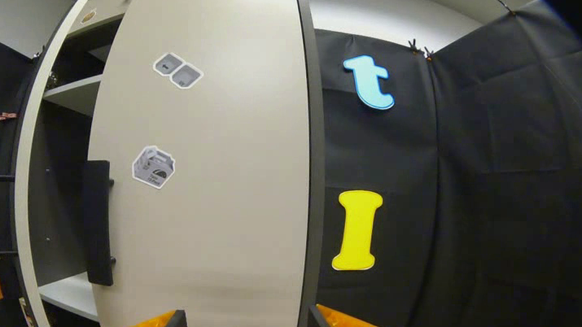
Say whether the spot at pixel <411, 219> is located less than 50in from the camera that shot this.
yes
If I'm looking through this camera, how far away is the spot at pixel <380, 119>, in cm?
92.5cm
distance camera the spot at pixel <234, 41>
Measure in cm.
27.9cm
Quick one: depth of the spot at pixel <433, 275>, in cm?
80.4cm
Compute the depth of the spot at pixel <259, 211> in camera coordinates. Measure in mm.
258mm
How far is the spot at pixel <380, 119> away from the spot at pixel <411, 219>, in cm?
42.5cm
